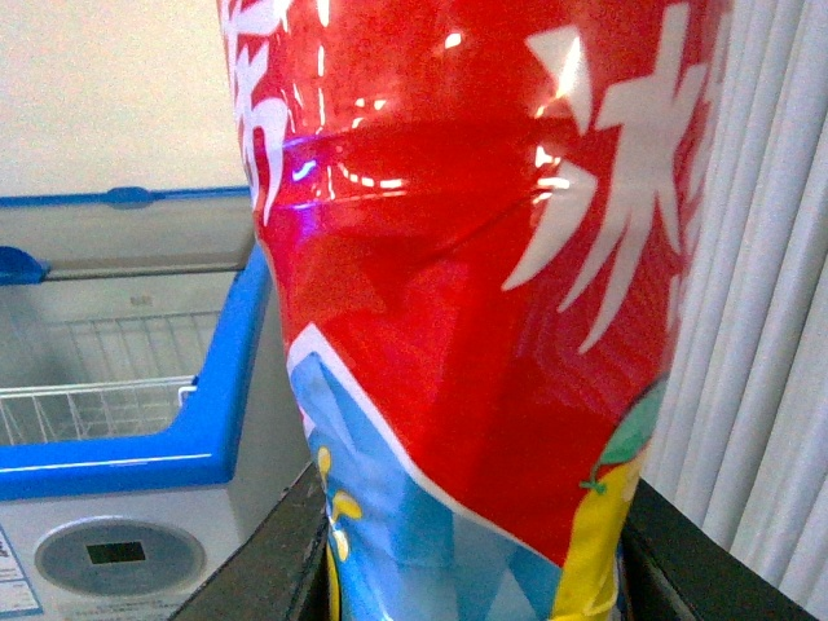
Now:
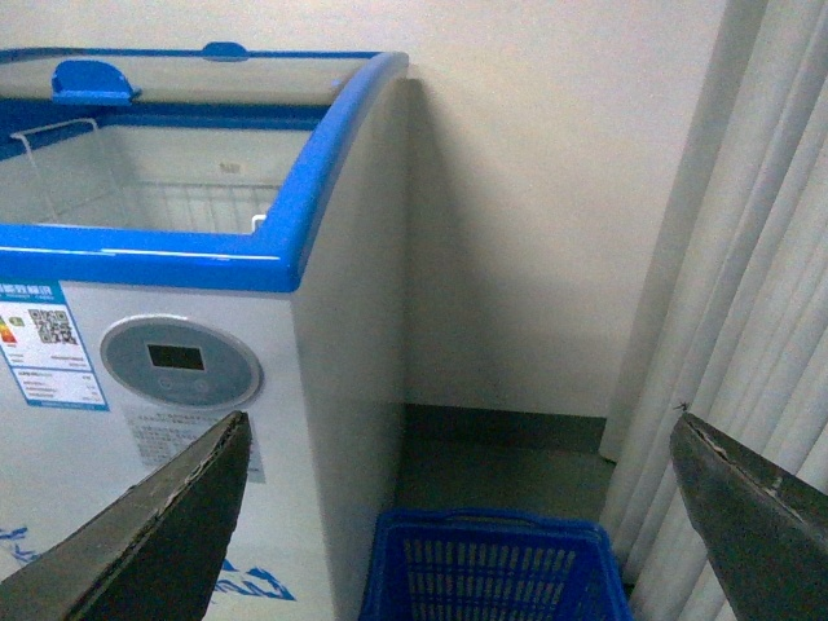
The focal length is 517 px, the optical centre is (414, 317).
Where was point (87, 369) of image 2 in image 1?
[19, 578]
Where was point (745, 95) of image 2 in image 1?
hidden
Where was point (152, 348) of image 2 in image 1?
[90, 548]
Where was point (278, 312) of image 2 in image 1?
[217, 500]
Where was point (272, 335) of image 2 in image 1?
[212, 520]
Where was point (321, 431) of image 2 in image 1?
hidden
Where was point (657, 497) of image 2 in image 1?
hidden
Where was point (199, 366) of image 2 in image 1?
[141, 557]
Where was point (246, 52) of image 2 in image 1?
[148, 194]
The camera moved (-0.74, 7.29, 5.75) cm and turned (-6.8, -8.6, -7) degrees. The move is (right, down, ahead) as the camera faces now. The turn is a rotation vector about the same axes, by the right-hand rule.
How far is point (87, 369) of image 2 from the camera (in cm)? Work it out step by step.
Match in image 1: (19, 578)
Lens distortion: small
With the camera's turn undone = (19, 578) rotated by (6.8, 8.6, 7) degrees = (123, 447)
Disparity in y = 447 − 369 = 78 px
Pixels from centre = 447 − 317 = 130 px
Depth = (focal length × move down − pixels from centre × move ahead) / disparity = (517 × 7.29 − 130 × 5.75) / 78 = (3768.93 − 747.5) / 78 = 3021.43 / 78 = 38.7 cm
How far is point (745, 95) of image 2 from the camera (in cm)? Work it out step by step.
Match in image 1: hidden, so can't triangulate
Depth ≈ 59.0 cm
